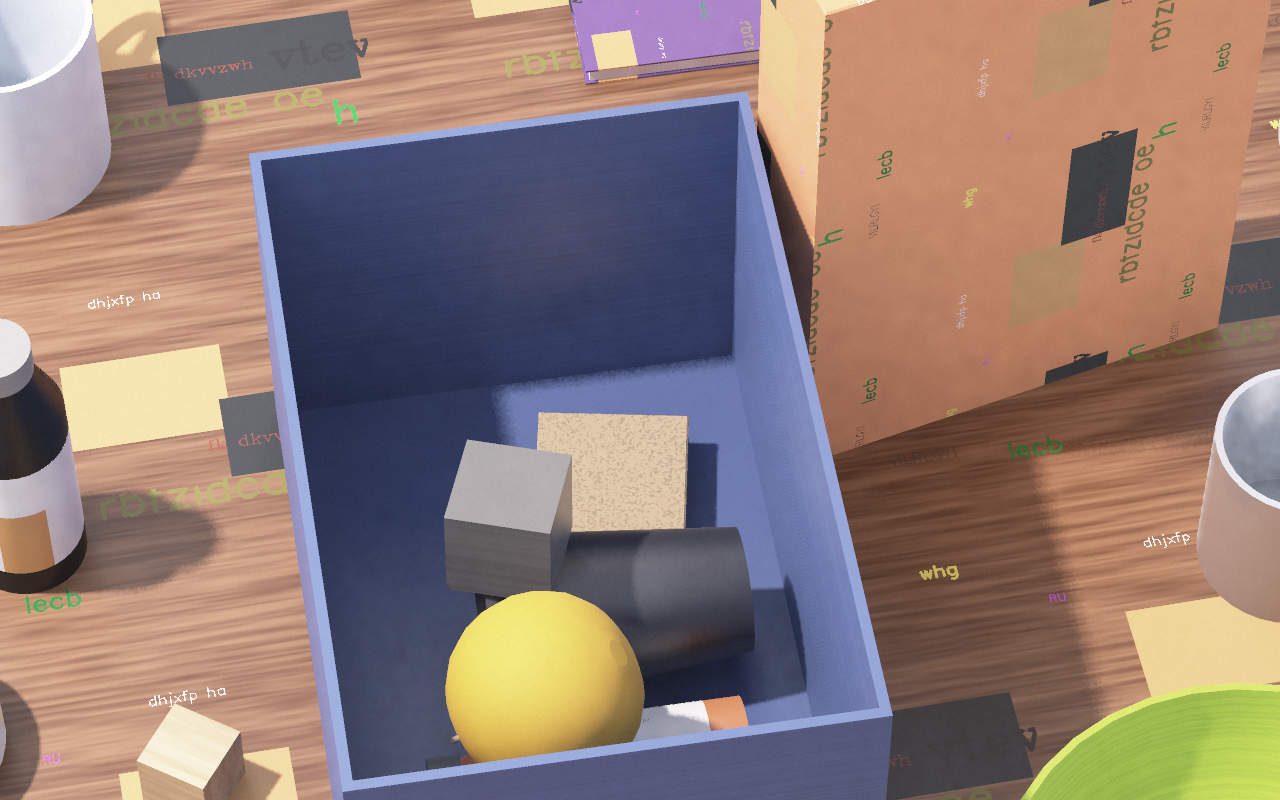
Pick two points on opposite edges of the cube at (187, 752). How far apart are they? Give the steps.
Real size: about 4.0 cm
Edge pixels: (142, 752), (242, 752)
Apparent size = 242 - 142 = 100 px
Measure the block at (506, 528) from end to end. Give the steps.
Real size: about 5.8 cm
Edge pixels: (497, 595), (518, 447)
Apparent size = sqrt((518 - 497)^2 + (595 - 447)^2) = 149 px
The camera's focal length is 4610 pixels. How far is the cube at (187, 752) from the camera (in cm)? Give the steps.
Depth = focal length * real size / apparent size = 4610 * 4.0 / 100 = 184.4 cm
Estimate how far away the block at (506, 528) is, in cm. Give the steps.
Depth = focal length * real size / apparent size = 4610 * 5.8 / 149 = 179.4 cm
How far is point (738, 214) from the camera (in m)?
1.887
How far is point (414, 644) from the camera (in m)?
1.883
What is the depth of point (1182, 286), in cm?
194.8
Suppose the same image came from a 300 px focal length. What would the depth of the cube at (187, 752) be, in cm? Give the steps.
Depth = focal length * real size / apparent size = 300 * 4.0 / 100 = 12.0 cm
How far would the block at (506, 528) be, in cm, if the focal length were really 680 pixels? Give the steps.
Depth = focal length * real size / apparent size = 680 * 5.8 / 149 = 26.5 cm
